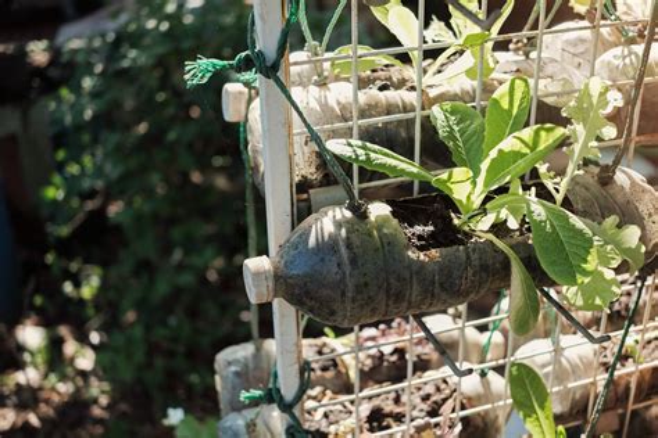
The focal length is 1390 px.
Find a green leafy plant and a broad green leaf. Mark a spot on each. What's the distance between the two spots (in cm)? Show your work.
Green leafy plant: at (503, 167), depth ≈ 91.7 cm
Broad green leaf: at (587, 126), depth ≈ 93.4 cm
Difference across the image ≈ 6.6 cm
Depth difference = 93.4 - 91.7 = 1.7 cm
Straight-line distance = √(difference across the image² + depth difference²) = √(6.6² + 1.7²) = 6.8 cm
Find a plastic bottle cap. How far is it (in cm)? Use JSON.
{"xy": [258, 279], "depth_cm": 91.3}
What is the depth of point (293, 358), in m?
1.009
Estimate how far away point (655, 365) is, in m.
1.168
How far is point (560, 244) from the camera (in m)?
0.904
